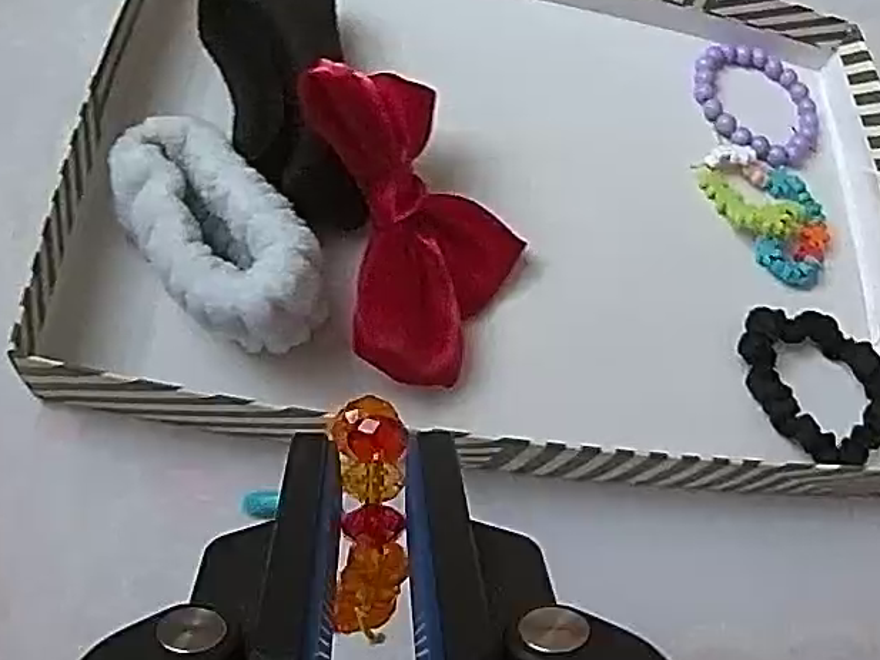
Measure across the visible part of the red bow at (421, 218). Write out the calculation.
Actual size ≈ 10.7 cm
Edges: (391, 74), (456, 380)
Size in the image = √((456 − 391)² + (380 − 74)²) = 313 px
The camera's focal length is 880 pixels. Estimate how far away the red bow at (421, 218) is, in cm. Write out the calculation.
Distance from the camera = focal length × actual size ÷ size in the image = 880 × 10.7 ÷ 313 = 30.1 cm
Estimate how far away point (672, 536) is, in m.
0.27
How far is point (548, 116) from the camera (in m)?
0.36
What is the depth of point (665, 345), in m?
0.31
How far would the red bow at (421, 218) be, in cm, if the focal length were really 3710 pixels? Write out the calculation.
Distance from the camera = focal length × actual size ÷ size in the image = 3710 × 10.7 ÷ 313 = 126.8 cm
